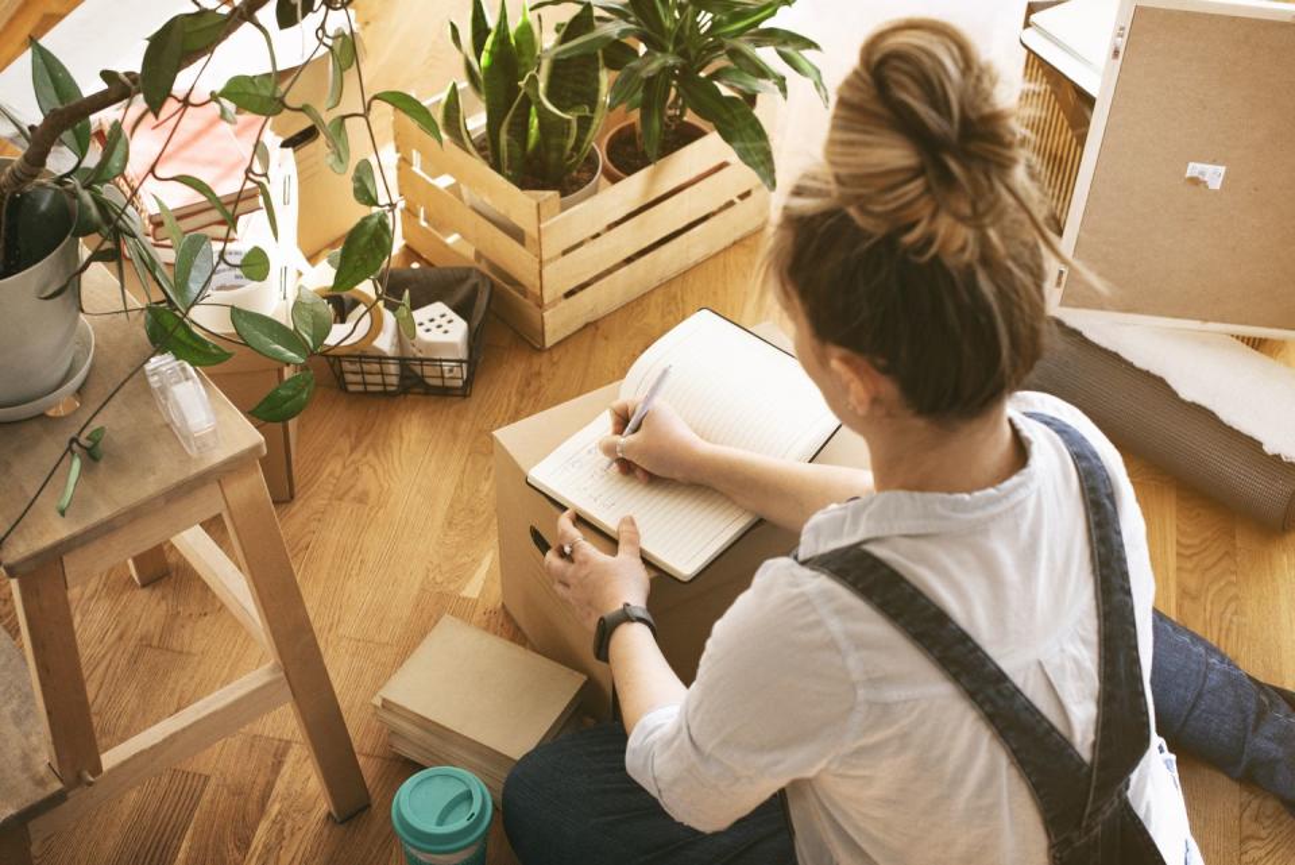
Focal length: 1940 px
Comparing the terracotta pot located at (x=629, y=130) and the open notebook located at (x=718, y=412), the more distant object is the terracotta pot.
The distance from the camera to the cardboard moving box located at (x=667, y=593) is 6.7 ft.
In this image, the depth of the wire mesh basket located at (x=416, y=365) is roughly 8.6 ft.
A straight line from the terracotta pot located at (x=629, y=130) to the open notebook located at (x=718, y=412) would be 2.7 ft long.
From the viewpoint of this photo, the wooden crate located at (x=573, y=238) is 8.5 ft away.
In camera coordinates, the point at (x=1079, y=672) has a depth of 5.4 ft.
The point at (x=1079, y=672) and the wire mesh basket located at (x=416, y=365) are 4.0 ft apart.
